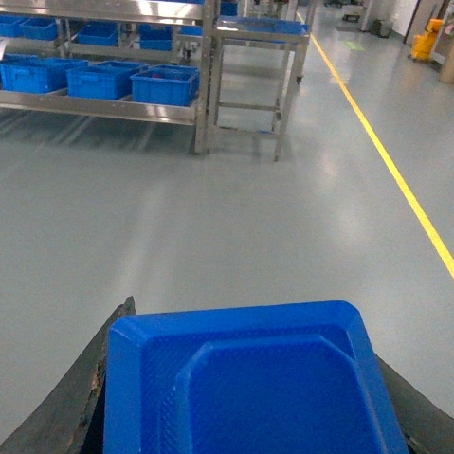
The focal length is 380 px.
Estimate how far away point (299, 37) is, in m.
2.109
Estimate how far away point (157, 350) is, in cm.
6.4
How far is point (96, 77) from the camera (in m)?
2.300
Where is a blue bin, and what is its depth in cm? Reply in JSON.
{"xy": [281, 378], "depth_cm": 6.3}
